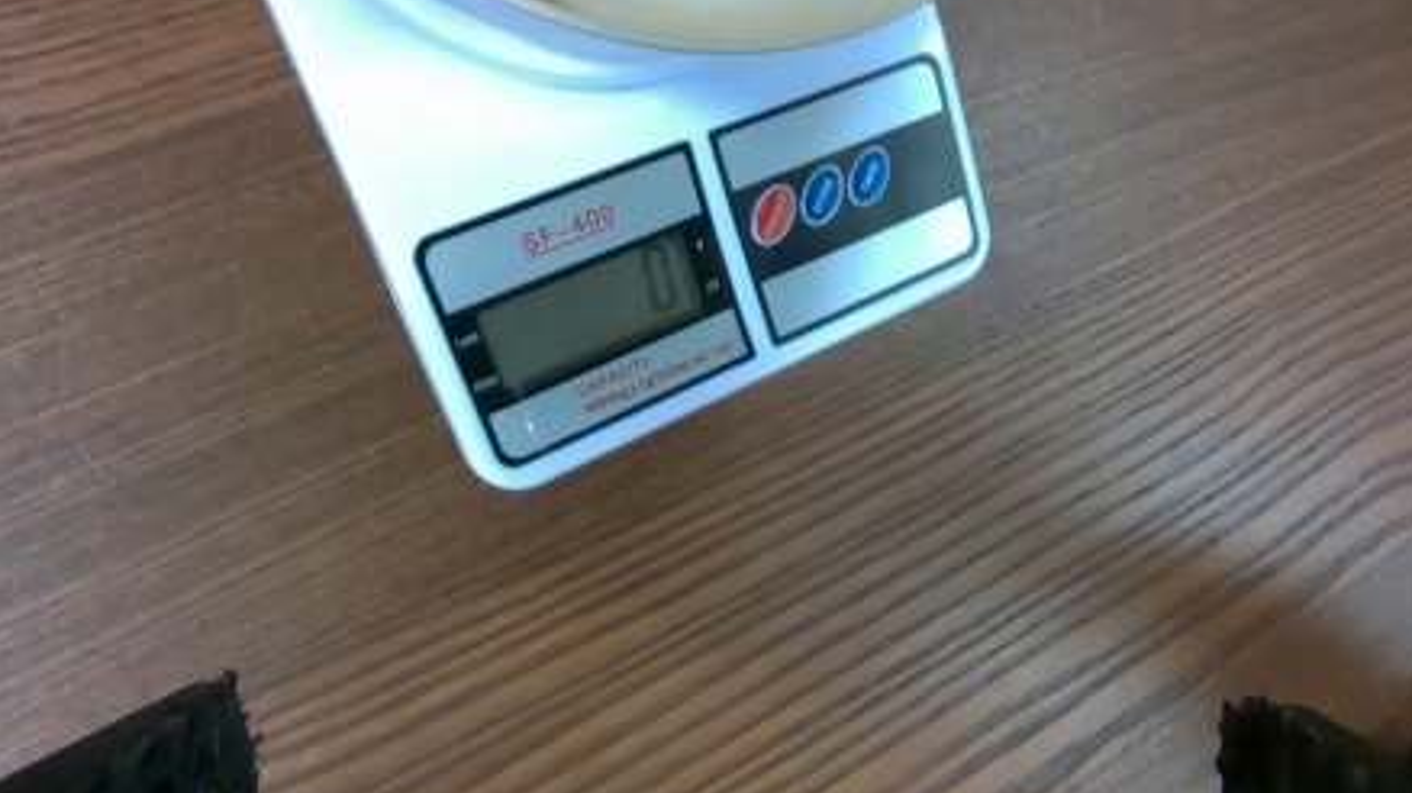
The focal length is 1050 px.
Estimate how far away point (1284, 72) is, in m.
0.351
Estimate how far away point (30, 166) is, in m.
0.209
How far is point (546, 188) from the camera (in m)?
0.230
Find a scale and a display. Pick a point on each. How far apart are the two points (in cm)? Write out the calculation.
Scale: pixel (656, 217), depth ≈ 24.3 cm
Display: pixel (601, 311), depth ≈ 24.1 cm
Offset across the image ≈ 2.5 cm
Depth offset = 24.3 − 24.1 = 0.2 cm
Straight-line distance = √(offset across the image² + depth offset²) = √(2.5² + 0.2²) = 2.5 cm
